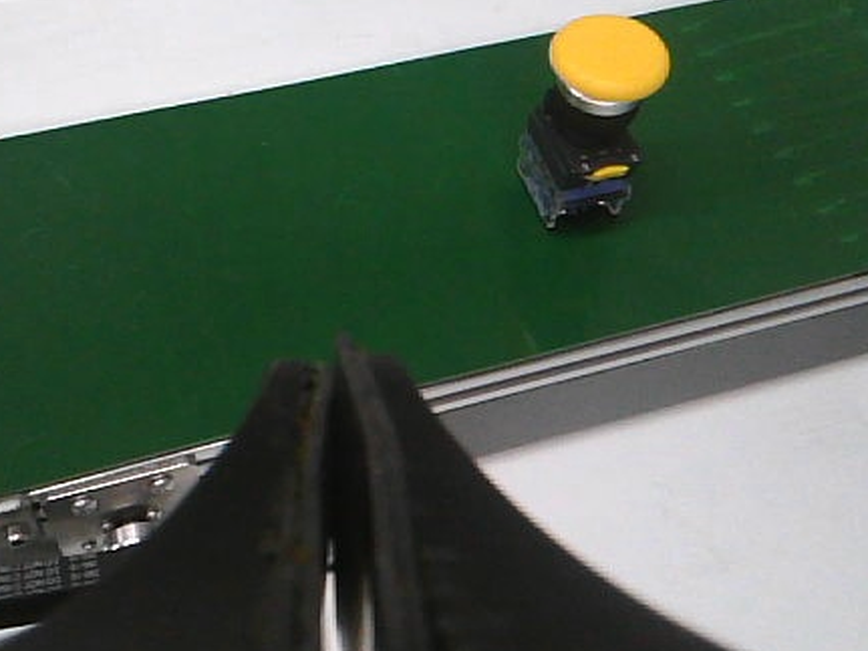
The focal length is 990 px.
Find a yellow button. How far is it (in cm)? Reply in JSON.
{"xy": [611, 59], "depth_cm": 31.1}
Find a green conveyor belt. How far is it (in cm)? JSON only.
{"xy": [29, 311], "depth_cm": 34.4}
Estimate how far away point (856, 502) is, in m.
0.38
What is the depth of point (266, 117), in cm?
40.0
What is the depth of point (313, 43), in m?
0.53
